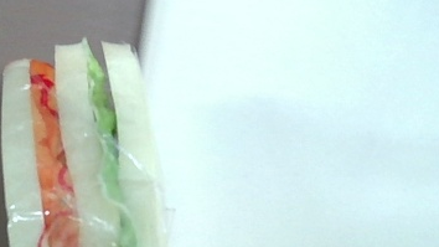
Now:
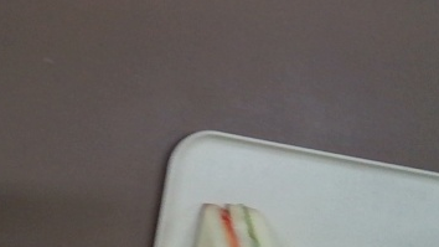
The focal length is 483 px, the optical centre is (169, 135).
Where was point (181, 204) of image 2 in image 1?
[171, 0]
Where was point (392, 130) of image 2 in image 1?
out of view
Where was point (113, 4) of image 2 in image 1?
out of view
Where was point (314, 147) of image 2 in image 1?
out of view
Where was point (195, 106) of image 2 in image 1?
out of view
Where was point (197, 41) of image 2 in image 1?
out of view
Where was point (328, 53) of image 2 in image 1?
out of view
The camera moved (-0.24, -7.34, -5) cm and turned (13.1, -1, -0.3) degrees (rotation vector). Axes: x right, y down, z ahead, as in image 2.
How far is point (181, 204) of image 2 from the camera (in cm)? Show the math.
Match in image 1: (171, 0)
Lens distortion: small
With the camera's turn undone = (171, 0) rotated by (-13.1, 1, 0.3) degrees = (180, 114)
Disparity in y = 114 - 204 = -90 px
Pixels from centre = 114 - 135 = -21 px
Depth = (focal length * move down - pixels from centre * move ahead) / disparity = (483 * (-7.34) - (-21) * (-5)) / (-90) = (-3545.22 - 105) / (-90) = -3650.22 / (-90) = 40.6 cm
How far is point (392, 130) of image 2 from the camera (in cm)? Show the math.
Match in image 1: out of view, so can't triangulate
Estimated depth: about 42.9 cm
